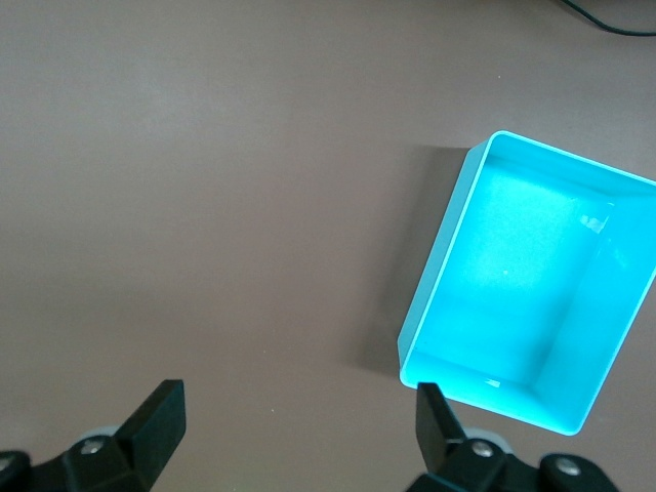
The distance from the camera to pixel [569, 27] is 50.6 centimeters.
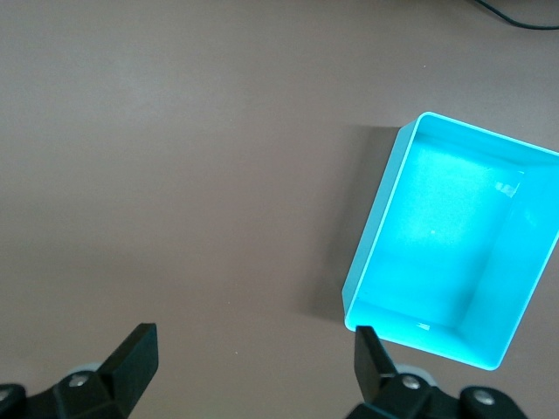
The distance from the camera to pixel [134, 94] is 53.6 centimeters.
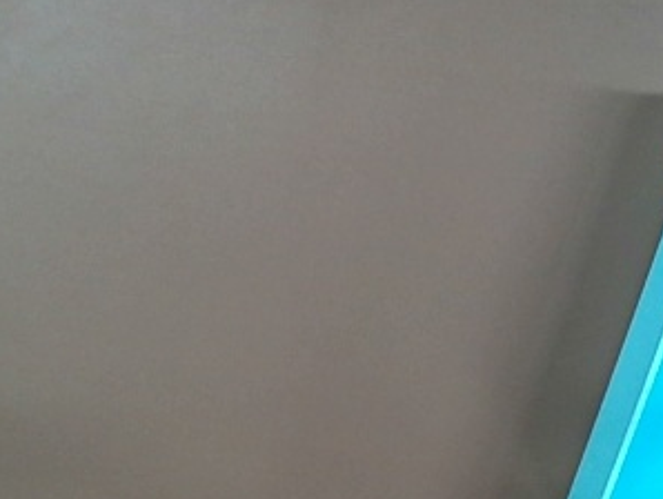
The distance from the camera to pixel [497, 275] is 54.9 centimeters.
